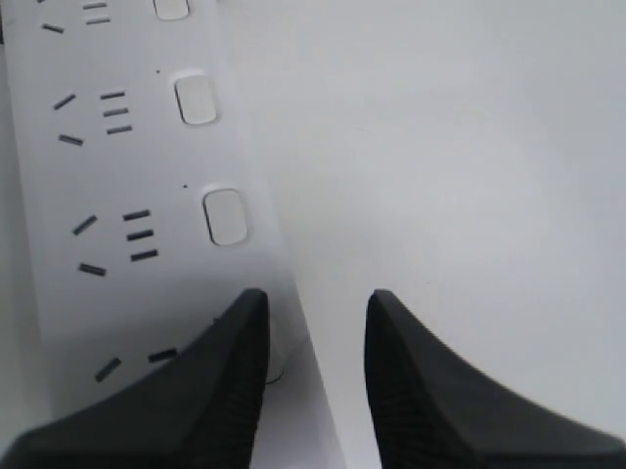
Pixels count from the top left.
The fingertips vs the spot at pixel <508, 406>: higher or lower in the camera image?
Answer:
In the camera image, the fingertips appear higher than the spot at pixel <508, 406>.
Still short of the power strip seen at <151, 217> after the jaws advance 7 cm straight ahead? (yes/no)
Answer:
No
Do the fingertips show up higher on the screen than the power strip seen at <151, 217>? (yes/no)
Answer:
No.
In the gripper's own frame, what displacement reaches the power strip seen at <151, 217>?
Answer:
It's 4.7 cm to the left, 2.6 cm up and 2.7 cm forward in the gripper's frame.
